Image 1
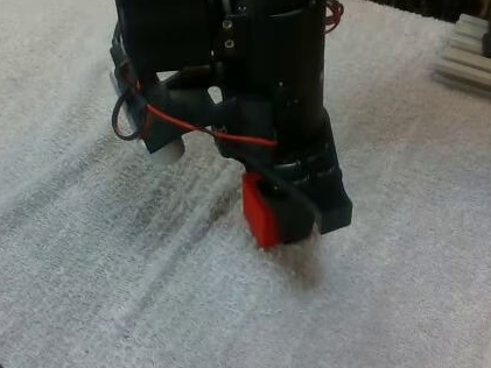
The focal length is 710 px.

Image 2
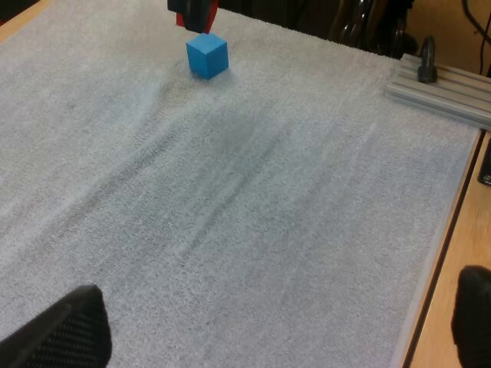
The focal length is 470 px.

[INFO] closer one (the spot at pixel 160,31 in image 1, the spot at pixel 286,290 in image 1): the spot at pixel 160,31 in image 1
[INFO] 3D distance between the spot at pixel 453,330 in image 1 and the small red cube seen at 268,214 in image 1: 142 millimeters
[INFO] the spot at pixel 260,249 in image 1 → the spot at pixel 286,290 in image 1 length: 40 millimeters
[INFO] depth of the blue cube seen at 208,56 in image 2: 645 millimeters
